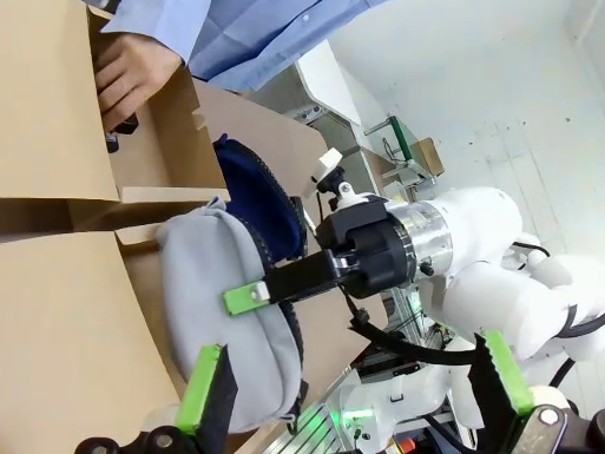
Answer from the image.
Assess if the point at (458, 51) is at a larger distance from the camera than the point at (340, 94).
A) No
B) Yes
B)
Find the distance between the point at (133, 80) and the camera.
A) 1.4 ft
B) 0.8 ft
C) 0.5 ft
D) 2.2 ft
A)
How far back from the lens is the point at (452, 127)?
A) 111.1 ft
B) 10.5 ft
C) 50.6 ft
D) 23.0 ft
B)
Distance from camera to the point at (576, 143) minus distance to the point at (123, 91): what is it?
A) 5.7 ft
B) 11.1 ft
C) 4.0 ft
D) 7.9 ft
D)
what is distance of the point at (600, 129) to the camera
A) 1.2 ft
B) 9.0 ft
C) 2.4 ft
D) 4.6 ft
B)
